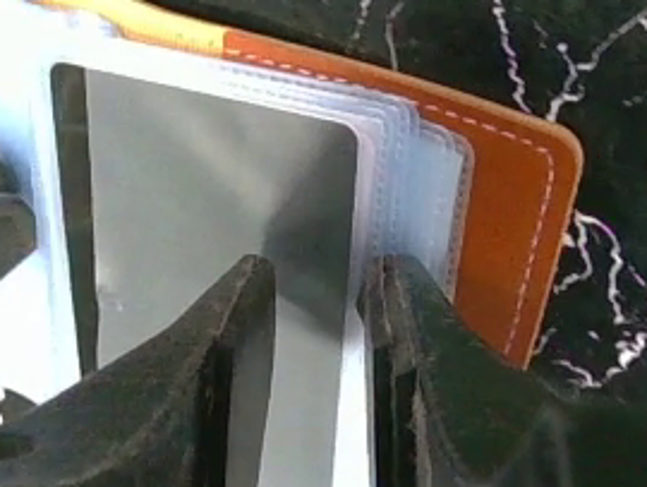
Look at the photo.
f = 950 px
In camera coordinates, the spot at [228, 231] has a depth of 16.6 centimetres.
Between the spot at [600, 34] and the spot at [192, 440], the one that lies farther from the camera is the spot at [600, 34].
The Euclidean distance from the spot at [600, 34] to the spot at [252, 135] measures 5.8 centimetres.
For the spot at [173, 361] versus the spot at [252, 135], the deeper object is the spot at [252, 135].
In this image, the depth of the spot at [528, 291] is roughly 14.4 centimetres.
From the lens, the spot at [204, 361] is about 10.0 centimetres away.
